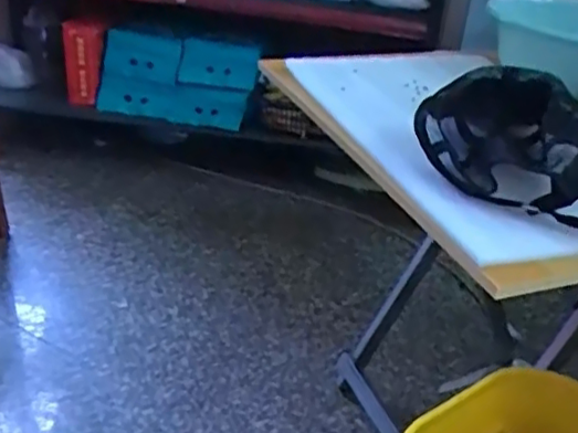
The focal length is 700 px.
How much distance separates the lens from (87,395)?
1108mm

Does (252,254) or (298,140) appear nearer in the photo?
(252,254)

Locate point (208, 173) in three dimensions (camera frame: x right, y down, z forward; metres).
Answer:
(-0.211, -0.111, 1.822)

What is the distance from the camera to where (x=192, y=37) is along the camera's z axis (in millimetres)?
1605

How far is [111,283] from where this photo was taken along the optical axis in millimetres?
1372

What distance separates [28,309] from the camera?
4.209 feet

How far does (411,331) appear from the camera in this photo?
139.3 centimetres

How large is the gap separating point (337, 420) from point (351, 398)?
5.8 cm

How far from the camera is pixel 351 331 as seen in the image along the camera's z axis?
1.34m

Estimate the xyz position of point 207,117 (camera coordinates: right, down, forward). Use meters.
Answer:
(-0.209, -0.253, 1.782)

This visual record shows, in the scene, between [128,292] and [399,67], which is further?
[128,292]

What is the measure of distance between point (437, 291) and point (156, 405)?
0.63 metres

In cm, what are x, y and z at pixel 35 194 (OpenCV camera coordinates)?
(-59.5, -5.1, 164.7)

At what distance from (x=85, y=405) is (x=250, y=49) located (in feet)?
3.06

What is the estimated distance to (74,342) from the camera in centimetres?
121.7

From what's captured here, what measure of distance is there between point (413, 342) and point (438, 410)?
77.2cm

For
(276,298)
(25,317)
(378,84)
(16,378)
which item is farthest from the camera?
(276,298)

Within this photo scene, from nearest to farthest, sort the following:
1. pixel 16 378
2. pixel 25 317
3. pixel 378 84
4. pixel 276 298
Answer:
pixel 378 84, pixel 16 378, pixel 25 317, pixel 276 298

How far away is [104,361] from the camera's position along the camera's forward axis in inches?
47.08

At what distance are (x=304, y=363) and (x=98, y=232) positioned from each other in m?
0.60

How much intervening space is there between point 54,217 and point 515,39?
1.07 metres

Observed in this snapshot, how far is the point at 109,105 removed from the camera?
1.83 meters

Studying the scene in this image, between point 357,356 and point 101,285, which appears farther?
point 101,285
